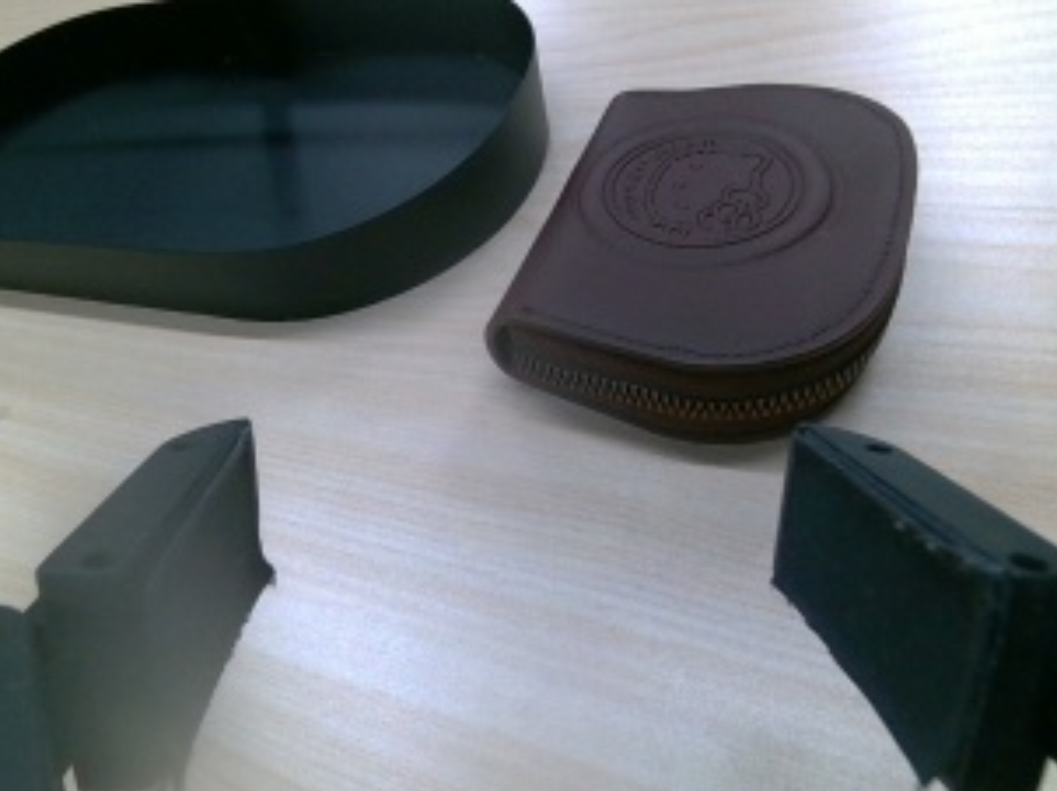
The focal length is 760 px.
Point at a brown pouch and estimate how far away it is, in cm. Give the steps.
Location: (715, 264)
Edges: (561, 193), (890, 312)
Size in pixels = √((890 - 561)² + (312 - 193)²) = 350 px
Physical size ≈ 8.5 cm
Distance from the camera = focal length · physical size / size in pixels = 760 · 8.5 / 350 = 18.5 cm
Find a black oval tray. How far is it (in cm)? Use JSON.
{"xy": [236, 264], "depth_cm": 22.4}
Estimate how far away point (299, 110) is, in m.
0.313
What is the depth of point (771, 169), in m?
0.189
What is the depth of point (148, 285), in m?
0.248
